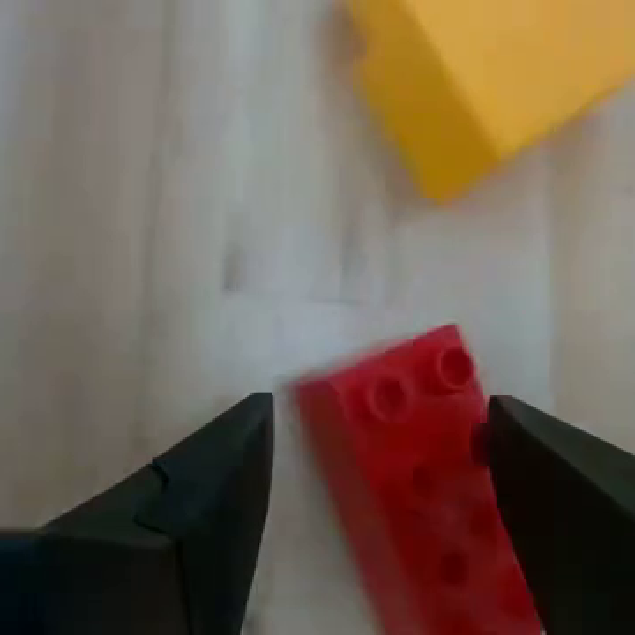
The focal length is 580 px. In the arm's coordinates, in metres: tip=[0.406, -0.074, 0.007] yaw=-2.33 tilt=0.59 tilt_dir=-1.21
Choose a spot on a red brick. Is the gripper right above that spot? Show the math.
Red brick: at (420, 475)
Going straight down, the gripper lands at: (383, 416)
Offset right in the picture: about 0.007 m
Offset up in the picture: about -0.011 m
Picture right, in the arm's axes = (cos(yaw), sin(yaw)) = (cos(-2.33), sin(-2.33)) = (-0.688, -0.725)
Picture up, in the arm's axes = (-sin(yaw), cos(yaw)) = (0.725, -0.688)
Move = offset right * picture right + offset up * picture up = 0.007 * (-0.688, -0.725) + (-0.011) * (0.725, -0.688) = (-0.013, 0.002) m
Target = tip + move = (0.406, -0.074) + (-0.013, 0.002) = (0.393, -0.072) m
Length of the move = sqrt((-0.013)^2 + 0.002^2) = 0.013 m
Lined up (within 0.02 m)? 0.013 < 0.02, so yes
